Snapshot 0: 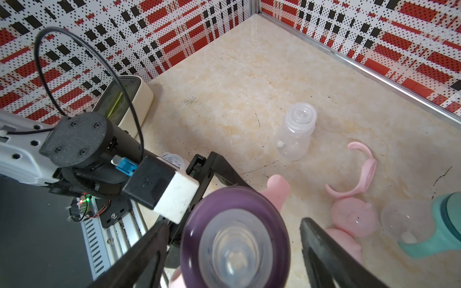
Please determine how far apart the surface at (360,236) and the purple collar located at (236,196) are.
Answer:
335 mm
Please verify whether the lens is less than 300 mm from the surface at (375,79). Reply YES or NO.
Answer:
NO
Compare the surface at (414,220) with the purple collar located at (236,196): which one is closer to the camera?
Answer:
the purple collar located at (236,196)
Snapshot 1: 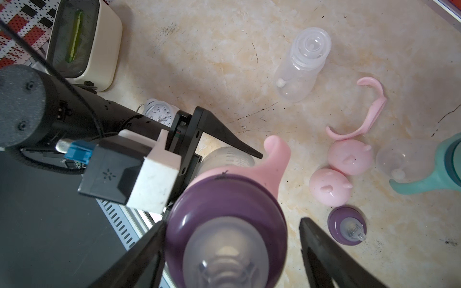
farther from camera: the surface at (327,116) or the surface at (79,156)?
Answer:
the surface at (327,116)
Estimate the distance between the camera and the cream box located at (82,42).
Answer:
361 mm
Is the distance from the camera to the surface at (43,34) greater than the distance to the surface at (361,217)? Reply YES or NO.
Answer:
YES
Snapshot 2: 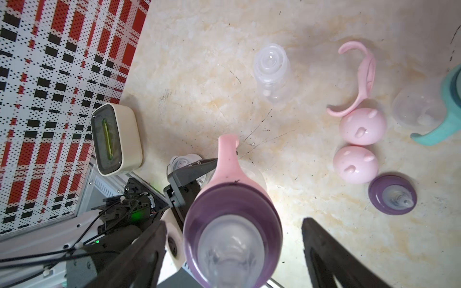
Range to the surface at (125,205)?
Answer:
280 mm
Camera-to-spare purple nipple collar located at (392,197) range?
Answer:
280 mm
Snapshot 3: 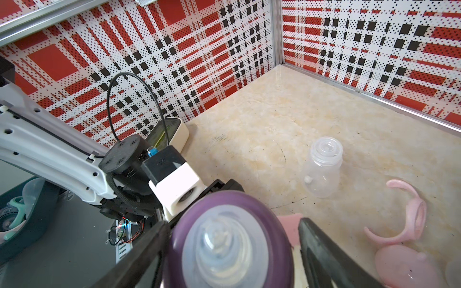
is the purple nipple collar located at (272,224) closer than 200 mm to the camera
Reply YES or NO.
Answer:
YES
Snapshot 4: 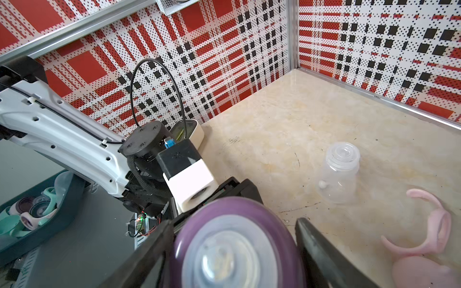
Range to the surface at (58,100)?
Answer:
233 mm
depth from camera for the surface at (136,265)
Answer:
65 mm
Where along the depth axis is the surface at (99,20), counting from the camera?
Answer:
440 mm
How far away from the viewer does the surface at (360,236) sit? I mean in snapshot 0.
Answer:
298 mm
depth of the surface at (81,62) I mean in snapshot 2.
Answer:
485 mm
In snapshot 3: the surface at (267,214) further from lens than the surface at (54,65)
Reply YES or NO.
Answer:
NO
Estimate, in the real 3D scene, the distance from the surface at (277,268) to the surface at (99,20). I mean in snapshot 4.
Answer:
643 mm
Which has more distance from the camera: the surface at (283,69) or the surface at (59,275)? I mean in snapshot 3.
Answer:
the surface at (283,69)
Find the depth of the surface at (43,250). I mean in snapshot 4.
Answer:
522 mm
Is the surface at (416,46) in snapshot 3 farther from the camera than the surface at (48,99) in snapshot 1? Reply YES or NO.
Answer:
YES
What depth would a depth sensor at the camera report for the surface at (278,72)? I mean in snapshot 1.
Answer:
364 mm
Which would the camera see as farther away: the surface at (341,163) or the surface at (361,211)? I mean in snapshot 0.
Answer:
the surface at (341,163)
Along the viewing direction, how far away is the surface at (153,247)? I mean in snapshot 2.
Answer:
85 mm
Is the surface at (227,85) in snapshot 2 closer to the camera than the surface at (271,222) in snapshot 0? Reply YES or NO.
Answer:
NO
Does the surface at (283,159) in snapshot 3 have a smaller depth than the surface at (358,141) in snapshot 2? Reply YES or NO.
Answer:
NO
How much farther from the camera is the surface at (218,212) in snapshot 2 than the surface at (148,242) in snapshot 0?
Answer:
21 mm
